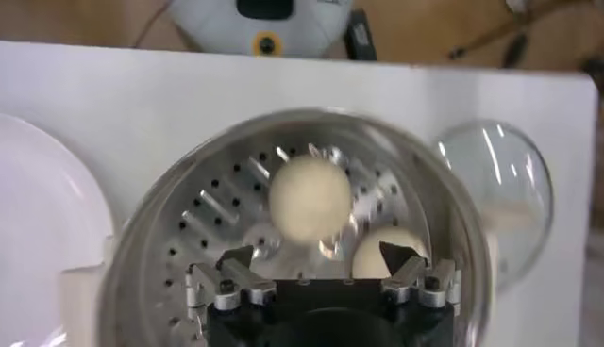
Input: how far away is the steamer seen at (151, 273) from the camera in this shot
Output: 0.27 m
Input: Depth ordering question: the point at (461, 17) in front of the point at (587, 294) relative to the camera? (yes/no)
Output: no
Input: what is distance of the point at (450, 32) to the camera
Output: 1.32 m
